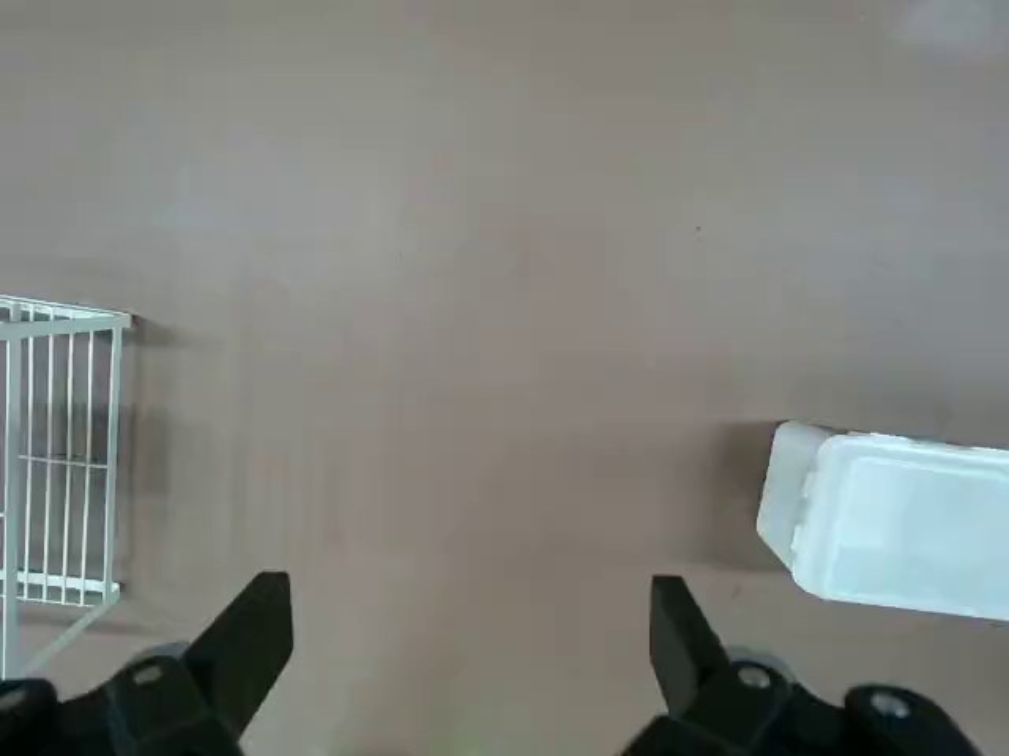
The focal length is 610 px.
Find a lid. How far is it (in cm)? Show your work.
Position in the image: (905, 528)
Endpoints: (898, 605), (917, 441)
Size in pixels = √((917 - 898)² + (605 - 441)²) = 165 px
True size ≈ 14.7 cm
Distance from the camera = focal length · true size / size in pixels = 610 · 14.7 / 165 = 54.3 cm
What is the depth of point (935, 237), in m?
0.619
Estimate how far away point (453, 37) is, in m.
0.585
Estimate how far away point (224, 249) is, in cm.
61.3
